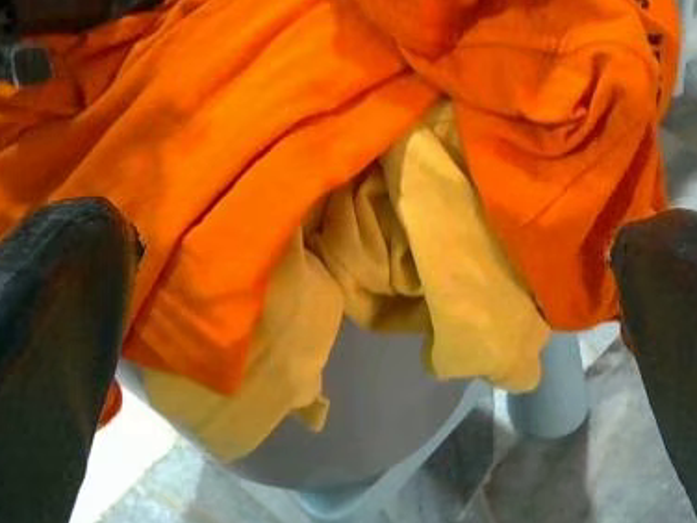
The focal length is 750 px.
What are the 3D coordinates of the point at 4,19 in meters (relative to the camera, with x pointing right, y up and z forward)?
(-0.112, 0.079, 0.240)

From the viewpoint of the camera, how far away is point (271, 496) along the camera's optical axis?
825 mm

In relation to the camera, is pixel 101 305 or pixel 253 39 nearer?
pixel 101 305

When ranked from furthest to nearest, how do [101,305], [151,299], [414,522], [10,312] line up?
[414,522] → [151,299] → [101,305] → [10,312]

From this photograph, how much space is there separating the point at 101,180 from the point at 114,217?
0.17m

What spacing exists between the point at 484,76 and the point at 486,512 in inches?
25.08

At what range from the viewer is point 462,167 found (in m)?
0.25

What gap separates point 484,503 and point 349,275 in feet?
1.97

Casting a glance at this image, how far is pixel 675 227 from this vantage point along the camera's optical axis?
91 millimetres

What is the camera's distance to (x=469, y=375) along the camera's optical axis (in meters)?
0.27

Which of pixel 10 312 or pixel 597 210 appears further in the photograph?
pixel 597 210

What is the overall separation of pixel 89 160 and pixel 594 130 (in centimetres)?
16.8

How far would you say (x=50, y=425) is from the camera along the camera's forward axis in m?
0.07

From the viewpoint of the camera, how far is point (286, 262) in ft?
0.78

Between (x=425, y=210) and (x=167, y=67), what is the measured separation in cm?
10.4

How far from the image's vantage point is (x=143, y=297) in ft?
0.76

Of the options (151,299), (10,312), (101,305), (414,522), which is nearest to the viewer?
(10,312)

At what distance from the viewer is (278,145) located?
23.9cm

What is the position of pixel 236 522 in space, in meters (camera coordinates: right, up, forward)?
(-0.119, -0.277, 0.817)

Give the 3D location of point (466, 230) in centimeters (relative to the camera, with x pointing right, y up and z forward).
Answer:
(4.0, 1.0, 25.0)

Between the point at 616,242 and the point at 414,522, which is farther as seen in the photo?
the point at 414,522

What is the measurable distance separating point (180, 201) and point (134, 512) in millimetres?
698

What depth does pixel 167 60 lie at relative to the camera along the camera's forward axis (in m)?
0.26
